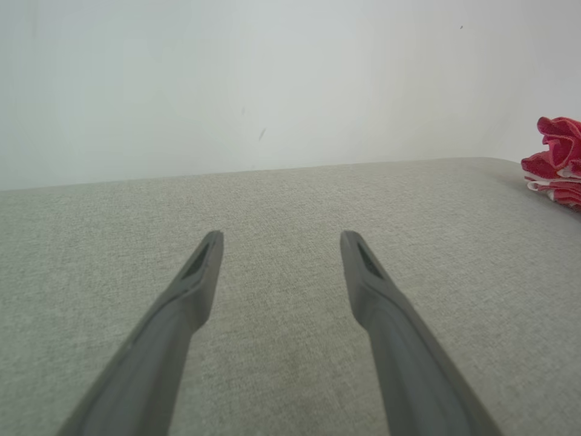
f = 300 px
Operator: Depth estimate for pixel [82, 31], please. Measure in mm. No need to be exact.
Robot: The camera sees pixel [82, 31] at a depth of 306 millimeters.
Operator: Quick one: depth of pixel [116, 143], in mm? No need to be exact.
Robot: The scene depth at pixel [116, 143] is 373 millimeters.
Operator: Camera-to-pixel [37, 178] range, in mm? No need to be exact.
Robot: The camera sees pixel [37, 178] at a depth of 346 millimeters.
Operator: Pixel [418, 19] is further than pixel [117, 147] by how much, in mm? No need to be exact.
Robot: The range offset of pixel [418, 19] beyond pixel [117, 147] is 113 millimeters.
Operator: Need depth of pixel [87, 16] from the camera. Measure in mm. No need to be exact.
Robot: The z-distance from the camera to pixel [87, 16] is 303 millimeters.
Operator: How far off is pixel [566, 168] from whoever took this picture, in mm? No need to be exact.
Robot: Pixel [566, 168] is at a depth of 310 millimeters.
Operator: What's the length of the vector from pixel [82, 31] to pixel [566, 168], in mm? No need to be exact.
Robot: The real-world distance between pixel [82, 31] and pixel [566, 168] is approximately 543 millimeters.
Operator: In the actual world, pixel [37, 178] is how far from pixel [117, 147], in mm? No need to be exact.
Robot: The Euclidean distance from pixel [37, 178] to pixel [117, 147] measures 104 millimeters.
